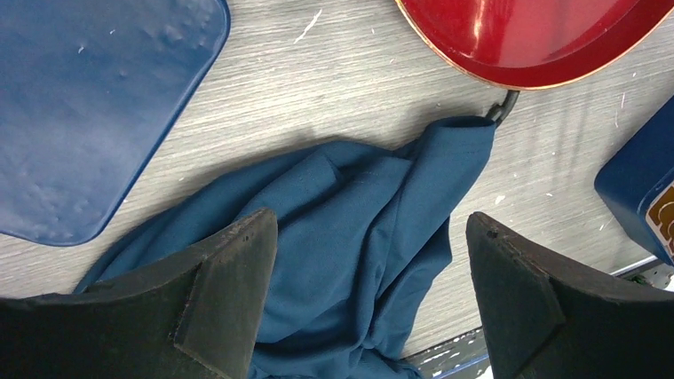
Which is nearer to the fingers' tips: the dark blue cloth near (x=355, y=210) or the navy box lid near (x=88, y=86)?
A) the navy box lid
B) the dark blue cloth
B
